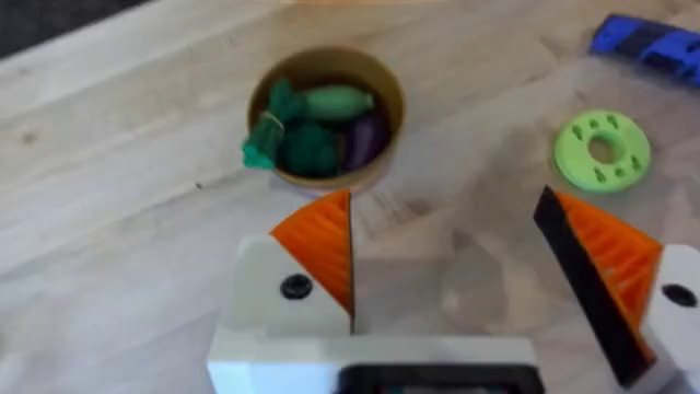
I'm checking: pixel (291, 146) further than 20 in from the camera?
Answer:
no
